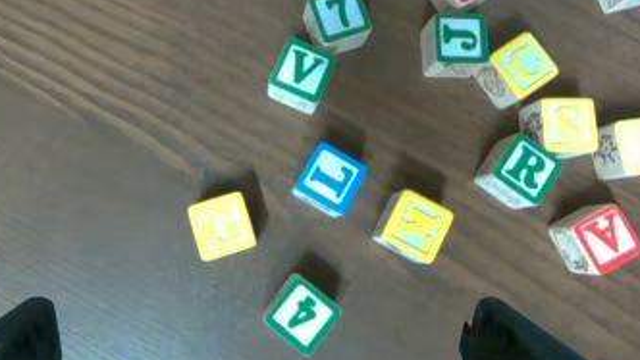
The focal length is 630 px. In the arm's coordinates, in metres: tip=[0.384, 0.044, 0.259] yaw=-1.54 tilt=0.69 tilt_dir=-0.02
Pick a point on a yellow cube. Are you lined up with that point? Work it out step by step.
Yellow cube: at (220, 220)
Spot straight below the gripper: (235, 282)
Offset right in the picture: about -0.009 m
Offset up in the picture: about 0.032 m
Picture right, in the arm's axes = (cos(yaw), sin(yaw)) = (cos(-1.54), sin(-1.54)) = (0.031, -1.000)
Picture up, in the arm's axes = (-sin(yaw), cos(yaw)) = (1.000, 0.031)
Move = offset right * picture right + offset up * picture up = -0.009 * (0.031, -1.000) + 0.032 * (1.000, 0.031) = (0.032, 0.010) m
Target = tip + move = (0.384, 0.044) + (0.032, 0.010) = (0.416, 0.054) m
Length of the move = sqrt(0.032^2 + 0.010^2) = 0.034 m
Lined up (within 0.02 m)? 0.034 >= 0.02, so no
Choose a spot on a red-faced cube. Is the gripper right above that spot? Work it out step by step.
Red-faced cube: at (596, 241)
Spot straight below the gripper: (235, 282)
Offset right in the picture: about 0.191 m
Offset up in the picture: about 0.023 m
Picture right, in the arm's axes = (cos(yaw), sin(yaw)) = (cos(-1.54), sin(-1.54)) = (0.031, -1.000)
Picture up, in the arm's axes = (-sin(yaw), cos(yaw)) = (1.000, 0.031)
Move = offset right * picture right + offset up * picture up = 0.191 * (0.031, -1.000) + 0.023 * (1.000, 0.031) = (0.029, -0.190) m
Target = tip + move = (0.384, 0.044) + (0.029, -0.190) = (0.413, -0.146) m
Length of the move = sqrt(0.029^2 + (-0.190)^2) = 0.192 m
Lined up (within 0.02 m)? 0.192 >= 0.02, so no
